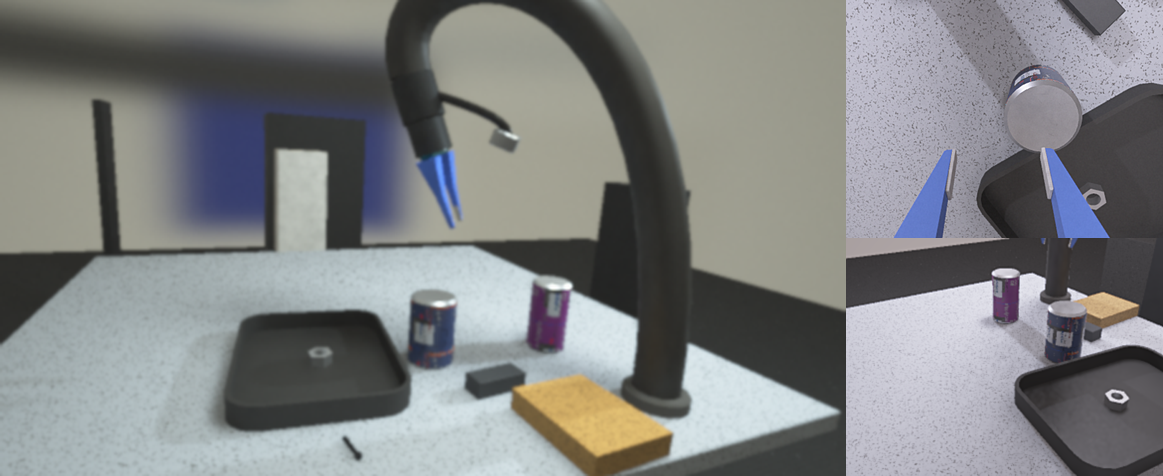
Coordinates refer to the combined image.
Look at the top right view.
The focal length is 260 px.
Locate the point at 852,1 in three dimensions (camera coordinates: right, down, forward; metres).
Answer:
(-0.196, -0.151, 0.324)

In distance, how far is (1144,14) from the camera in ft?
1.00

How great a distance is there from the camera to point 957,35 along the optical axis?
0.33 metres

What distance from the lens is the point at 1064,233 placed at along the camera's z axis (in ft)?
0.31

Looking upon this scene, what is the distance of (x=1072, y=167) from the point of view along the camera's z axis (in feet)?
1.23

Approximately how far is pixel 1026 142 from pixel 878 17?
25.4 centimetres

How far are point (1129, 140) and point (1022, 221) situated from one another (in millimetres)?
207

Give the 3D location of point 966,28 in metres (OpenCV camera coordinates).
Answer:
(-0.048, -0.115, 0.324)

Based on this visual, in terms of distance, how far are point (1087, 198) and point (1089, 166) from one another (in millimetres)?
53

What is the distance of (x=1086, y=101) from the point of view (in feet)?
1.12

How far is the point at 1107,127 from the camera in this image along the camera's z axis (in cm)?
35.0

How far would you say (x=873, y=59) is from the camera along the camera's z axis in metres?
0.35

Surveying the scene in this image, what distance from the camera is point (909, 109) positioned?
36.7 centimetres
